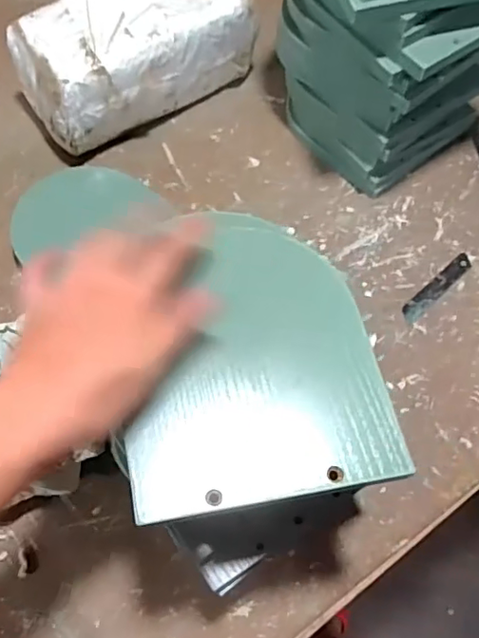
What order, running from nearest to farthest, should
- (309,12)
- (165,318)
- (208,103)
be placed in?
(165,318), (309,12), (208,103)

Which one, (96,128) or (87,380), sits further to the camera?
(96,128)

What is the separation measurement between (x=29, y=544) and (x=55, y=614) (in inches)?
2.37

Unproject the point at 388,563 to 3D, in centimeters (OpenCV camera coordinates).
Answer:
(12.0, 20.1, 44.7)

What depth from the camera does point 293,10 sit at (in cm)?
57.9

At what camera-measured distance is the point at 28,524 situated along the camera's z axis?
44.0cm

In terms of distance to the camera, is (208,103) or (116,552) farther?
(208,103)

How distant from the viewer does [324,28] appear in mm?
547

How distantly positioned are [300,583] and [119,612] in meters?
0.147

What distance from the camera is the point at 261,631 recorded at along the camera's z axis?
0.412 m

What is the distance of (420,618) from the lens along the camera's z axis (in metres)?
1.282

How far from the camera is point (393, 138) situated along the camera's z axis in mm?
583

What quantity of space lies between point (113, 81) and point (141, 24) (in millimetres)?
64

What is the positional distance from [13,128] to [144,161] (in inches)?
6.43

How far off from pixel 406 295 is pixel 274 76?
1.088 ft

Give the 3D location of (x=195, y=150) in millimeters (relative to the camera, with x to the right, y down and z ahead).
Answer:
(-53, -188, 660)

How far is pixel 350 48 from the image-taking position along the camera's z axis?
1.749ft

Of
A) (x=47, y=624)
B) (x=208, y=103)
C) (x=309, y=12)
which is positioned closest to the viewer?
(x=47, y=624)

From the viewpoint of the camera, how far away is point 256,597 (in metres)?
0.424

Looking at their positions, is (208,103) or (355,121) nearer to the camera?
(355,121)

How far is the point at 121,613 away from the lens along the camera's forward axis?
41.1cm

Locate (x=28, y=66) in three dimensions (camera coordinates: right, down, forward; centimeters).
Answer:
(-21.8, -25.5, 58.8)

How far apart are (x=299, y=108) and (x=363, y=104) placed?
0.358 feet
